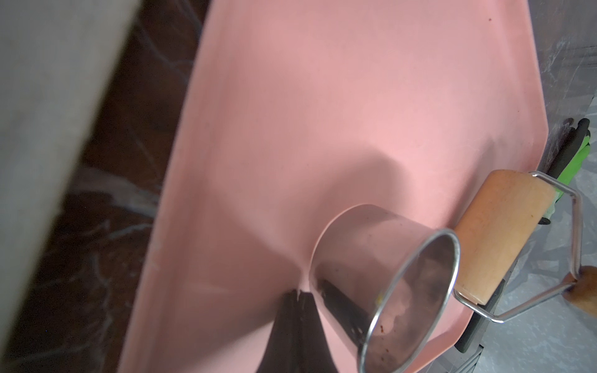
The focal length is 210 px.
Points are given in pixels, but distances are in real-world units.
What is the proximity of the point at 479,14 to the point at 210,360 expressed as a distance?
20.7cm

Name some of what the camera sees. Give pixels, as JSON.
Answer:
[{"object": "ring cutter", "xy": [372, 249]}]

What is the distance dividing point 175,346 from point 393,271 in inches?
3.09

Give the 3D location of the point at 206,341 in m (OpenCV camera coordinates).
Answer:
(-0.034, 0.055, 0.079)

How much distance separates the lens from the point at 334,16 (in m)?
0.068

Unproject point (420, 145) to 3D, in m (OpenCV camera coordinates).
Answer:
(0.069, -0.021, 0.116)

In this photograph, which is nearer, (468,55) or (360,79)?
(360,79)

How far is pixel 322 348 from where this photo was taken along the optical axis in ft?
0.211

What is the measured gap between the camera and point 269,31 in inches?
2.35

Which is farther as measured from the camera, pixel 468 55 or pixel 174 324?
pixel 468 55

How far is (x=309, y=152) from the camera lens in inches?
3.12

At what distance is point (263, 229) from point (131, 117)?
50mm

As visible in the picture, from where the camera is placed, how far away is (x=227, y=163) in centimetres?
6.5

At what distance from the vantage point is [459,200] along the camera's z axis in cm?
17.7

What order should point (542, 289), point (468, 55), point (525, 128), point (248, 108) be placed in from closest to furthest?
point (248, 108) < point (468, 55) < point (525, 128) < point (542, 289)

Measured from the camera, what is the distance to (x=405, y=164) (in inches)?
4.48

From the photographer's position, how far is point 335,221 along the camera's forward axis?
9.7 cm

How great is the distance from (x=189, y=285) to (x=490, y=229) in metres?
0.200
